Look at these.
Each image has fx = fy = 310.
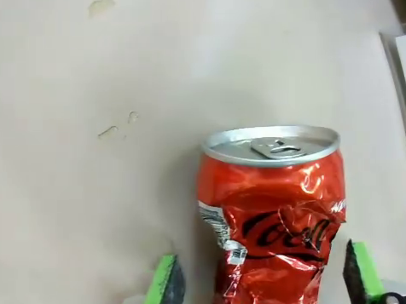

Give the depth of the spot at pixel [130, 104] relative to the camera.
13.6cm

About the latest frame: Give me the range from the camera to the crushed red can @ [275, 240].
10.8cm

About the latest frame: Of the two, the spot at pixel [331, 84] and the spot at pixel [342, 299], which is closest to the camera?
the spot at pixel [331, 84]

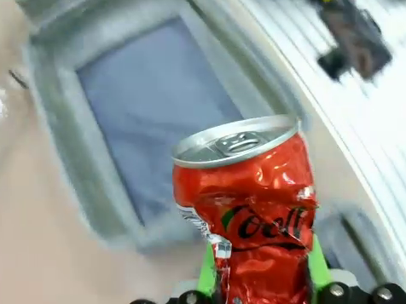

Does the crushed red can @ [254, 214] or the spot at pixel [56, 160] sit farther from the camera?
the spot at pixel [56, 160]

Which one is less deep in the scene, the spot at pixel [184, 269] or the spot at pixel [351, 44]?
the spot at pixel [184, 269]

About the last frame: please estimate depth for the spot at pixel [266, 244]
10.9cm

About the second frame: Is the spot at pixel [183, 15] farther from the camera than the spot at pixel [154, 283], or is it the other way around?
the spot at pixel [183, 15]

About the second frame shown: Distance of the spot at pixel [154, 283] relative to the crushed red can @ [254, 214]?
27.3cm

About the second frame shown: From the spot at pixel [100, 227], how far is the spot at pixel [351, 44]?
42.9cm

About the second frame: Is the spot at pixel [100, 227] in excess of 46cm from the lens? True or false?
false

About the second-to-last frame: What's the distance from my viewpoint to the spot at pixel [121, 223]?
14.7cm

